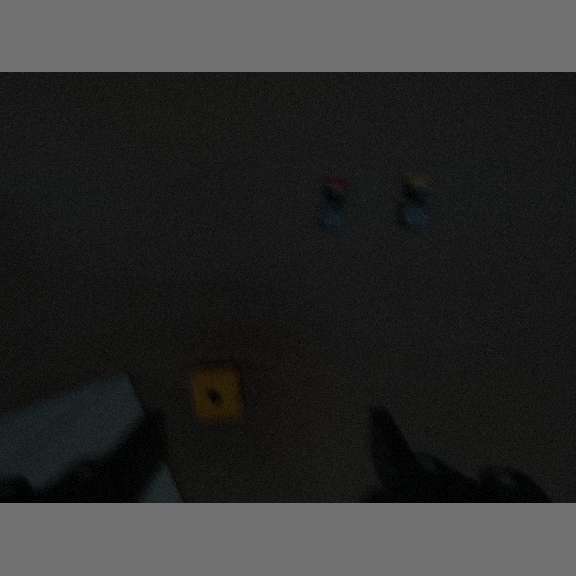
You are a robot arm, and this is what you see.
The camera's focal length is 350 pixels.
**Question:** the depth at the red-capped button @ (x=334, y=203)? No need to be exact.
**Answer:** It's 0.55 m away.

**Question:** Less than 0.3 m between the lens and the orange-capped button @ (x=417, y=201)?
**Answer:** no

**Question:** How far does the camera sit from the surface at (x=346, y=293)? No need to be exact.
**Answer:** The surface at (x=346, y=293) sits about 0.60 m away.

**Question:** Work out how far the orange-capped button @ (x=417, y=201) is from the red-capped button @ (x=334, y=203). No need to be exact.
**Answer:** Somewhere around 0.13 m.

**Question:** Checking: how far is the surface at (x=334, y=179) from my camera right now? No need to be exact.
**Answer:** It's roughly 0.55 m from the lens.

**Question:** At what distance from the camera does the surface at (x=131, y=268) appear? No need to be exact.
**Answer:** The depth is 0.61 m.

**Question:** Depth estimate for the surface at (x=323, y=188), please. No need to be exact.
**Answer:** I'd say 0.57 m.

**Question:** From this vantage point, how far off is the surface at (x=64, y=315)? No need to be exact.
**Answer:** The camera is 0.63 m from the surface at (x=64, y=315).

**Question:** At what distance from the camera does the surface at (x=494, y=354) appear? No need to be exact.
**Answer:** Maybe 0.60 m.

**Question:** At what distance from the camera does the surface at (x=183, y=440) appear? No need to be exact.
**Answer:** Maybe 0.65 m.

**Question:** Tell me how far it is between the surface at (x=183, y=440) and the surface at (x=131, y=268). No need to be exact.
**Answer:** Around 0.33 m, point to point.

